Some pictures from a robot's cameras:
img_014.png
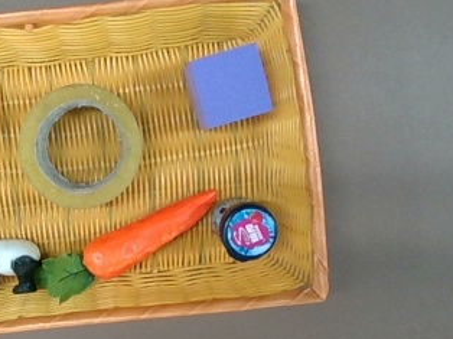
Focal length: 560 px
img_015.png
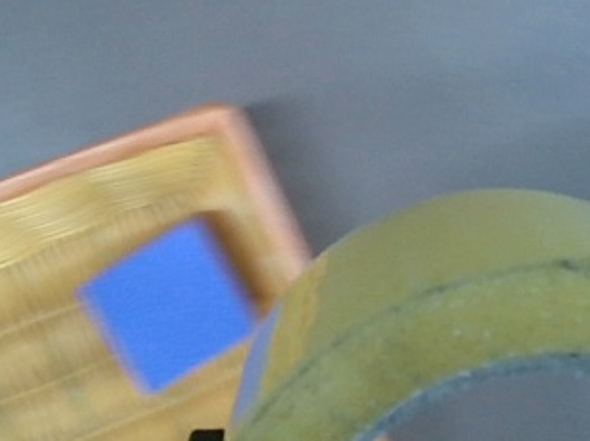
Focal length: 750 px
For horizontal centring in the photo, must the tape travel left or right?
Left
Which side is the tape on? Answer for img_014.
Left
